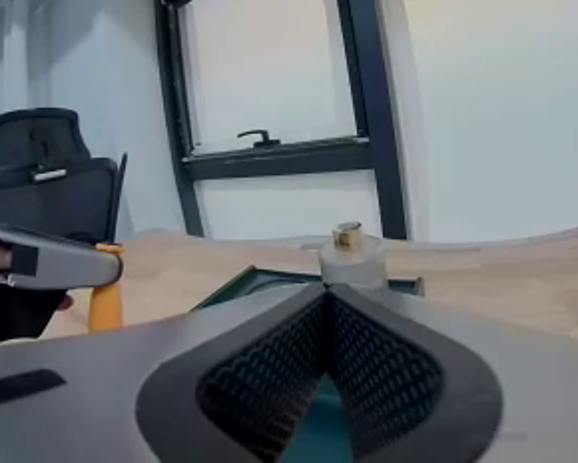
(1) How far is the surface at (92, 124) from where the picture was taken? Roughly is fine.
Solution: roughly 1091 mm
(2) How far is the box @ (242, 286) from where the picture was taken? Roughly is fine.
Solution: roughly 419 mm
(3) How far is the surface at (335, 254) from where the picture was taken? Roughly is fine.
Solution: roughly 295 mm
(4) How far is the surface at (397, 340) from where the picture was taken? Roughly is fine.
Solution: roughly 82 mm
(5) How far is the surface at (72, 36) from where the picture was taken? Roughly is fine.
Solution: roughly 1035 mm
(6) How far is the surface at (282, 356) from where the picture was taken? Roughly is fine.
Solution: roughly 96 mm
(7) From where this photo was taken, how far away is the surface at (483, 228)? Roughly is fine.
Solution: roughly 815 mm
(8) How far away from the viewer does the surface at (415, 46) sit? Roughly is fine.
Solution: roughly 695 mm
